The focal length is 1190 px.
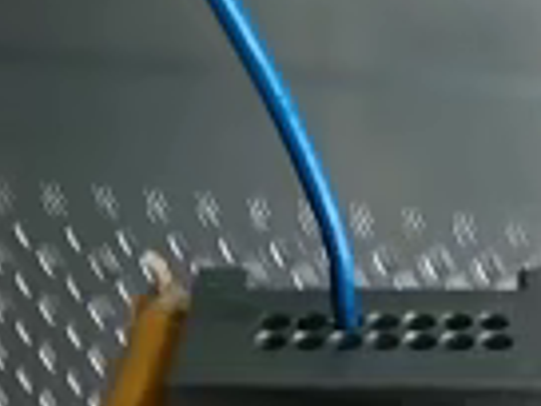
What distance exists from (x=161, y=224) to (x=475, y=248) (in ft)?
0.401

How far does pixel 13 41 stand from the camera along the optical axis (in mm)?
452

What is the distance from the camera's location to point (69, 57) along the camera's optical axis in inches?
17.81

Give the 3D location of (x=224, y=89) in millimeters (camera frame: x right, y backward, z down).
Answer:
(-17, -450, -43)

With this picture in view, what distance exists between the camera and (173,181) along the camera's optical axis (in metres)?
0.463

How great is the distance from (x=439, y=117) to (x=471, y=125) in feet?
0.041

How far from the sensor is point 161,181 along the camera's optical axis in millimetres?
464

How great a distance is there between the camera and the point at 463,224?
0.456m

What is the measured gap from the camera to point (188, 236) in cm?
46.9

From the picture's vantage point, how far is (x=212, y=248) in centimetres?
47.0

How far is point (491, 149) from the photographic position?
1.464 feet

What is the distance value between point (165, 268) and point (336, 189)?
7.4cm

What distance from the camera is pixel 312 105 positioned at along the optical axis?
1.470 feet

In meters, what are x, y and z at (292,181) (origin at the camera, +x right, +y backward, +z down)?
(0.008, -0.458, -0.008)

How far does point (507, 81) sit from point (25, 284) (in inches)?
8.05

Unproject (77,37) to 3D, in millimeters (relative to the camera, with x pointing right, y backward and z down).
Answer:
(-71, -450, -61)
